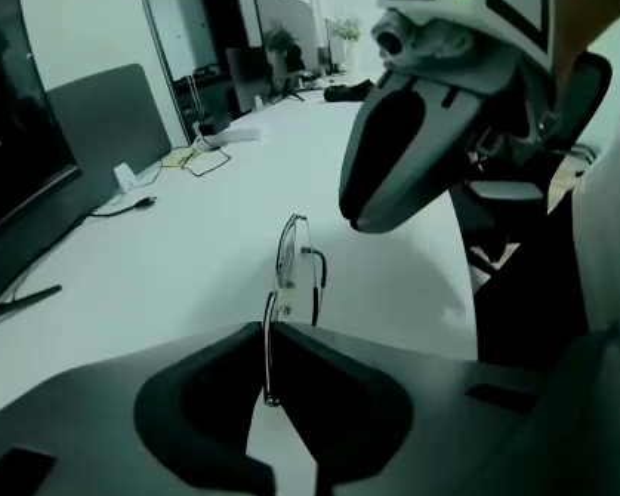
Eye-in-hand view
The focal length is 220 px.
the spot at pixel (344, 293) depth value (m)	0.200
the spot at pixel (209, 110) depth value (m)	0.973
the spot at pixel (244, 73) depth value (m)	0.670
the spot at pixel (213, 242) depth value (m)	0.255
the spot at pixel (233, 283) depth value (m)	0.212
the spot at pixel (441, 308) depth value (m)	0.182
